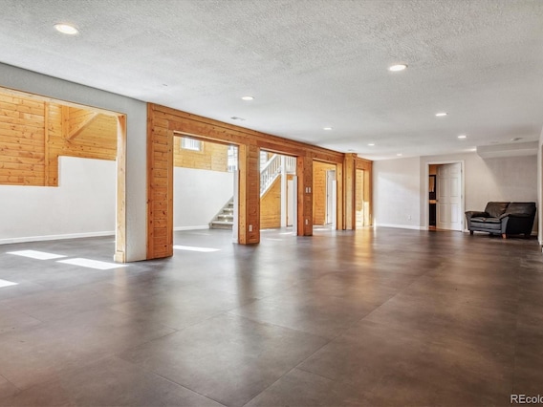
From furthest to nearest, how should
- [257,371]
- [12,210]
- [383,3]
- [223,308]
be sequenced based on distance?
1. [12,210]
2. [223,308]
3. [383,3]
4. [257,371]

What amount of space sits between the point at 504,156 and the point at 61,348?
12.1m

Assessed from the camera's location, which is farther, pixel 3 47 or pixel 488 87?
pixel 488 87

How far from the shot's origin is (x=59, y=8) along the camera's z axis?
277 centimetres

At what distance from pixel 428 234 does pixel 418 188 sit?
2.48 m

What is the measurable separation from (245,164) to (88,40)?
15.1ft

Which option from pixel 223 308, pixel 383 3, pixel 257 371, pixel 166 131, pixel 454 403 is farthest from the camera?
pixel 166 131

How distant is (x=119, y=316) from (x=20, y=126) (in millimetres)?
7323

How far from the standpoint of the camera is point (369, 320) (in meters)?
2.85

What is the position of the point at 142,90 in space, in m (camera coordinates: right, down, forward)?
(-1.90, -1.67, 5.02)

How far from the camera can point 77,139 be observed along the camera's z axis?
898cm

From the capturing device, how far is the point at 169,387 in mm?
1816

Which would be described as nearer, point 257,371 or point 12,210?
point 257,371

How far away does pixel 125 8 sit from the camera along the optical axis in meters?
2.77

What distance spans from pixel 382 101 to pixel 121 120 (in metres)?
4.17

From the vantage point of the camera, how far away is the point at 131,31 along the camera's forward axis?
3.18 meters

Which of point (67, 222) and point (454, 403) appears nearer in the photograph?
point (454, 403)

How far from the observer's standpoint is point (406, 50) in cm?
359

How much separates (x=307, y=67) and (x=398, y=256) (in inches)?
148

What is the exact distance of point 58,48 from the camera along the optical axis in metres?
3.59

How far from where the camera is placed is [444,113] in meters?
6.21

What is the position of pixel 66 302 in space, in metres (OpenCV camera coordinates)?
(-2.01, 0.97, 3.33)

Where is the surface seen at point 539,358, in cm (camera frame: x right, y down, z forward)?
(168, 98, 217)
